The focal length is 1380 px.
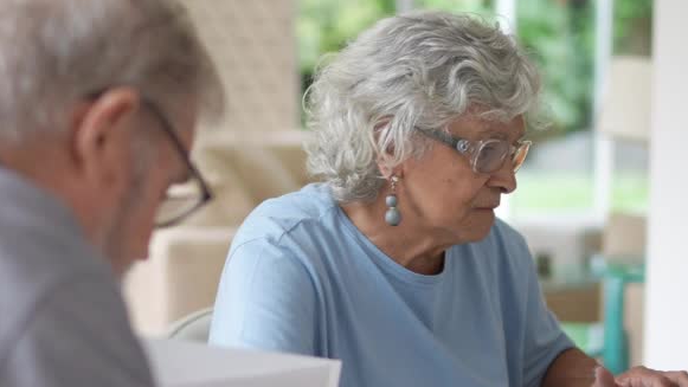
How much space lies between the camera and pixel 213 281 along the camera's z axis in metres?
5.28

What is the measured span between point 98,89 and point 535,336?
130 centimetres

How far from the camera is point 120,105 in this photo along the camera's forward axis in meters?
0.91

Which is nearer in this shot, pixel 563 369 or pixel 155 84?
pixel 155 84

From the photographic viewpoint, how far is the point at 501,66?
190 centimetres

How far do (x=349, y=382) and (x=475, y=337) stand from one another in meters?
0.23

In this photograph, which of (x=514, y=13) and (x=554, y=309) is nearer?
(x=554, y=309)

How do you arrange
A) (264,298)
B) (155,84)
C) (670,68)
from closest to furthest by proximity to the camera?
(155,84) → (264,298) → (670,68)

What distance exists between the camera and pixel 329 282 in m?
1.82

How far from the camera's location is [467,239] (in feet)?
6.31

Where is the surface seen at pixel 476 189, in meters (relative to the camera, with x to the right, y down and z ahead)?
(0.18, 0.00, 1.90)

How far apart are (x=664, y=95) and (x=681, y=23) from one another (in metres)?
0.22

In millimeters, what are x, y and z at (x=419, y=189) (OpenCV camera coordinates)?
(104, -5, 1893)

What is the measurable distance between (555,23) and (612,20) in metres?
0.40

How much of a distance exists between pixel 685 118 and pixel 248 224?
2.50m

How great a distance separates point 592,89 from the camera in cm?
921

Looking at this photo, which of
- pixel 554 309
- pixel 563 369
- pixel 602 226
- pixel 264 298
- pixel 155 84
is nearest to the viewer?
pixel 155 84

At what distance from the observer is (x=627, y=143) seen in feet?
30.1

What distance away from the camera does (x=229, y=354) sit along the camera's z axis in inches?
48.4

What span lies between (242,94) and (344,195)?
5.97 m

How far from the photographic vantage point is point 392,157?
1899 mm

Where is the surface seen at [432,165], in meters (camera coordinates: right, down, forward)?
(0.12, -0.04, 1.89)
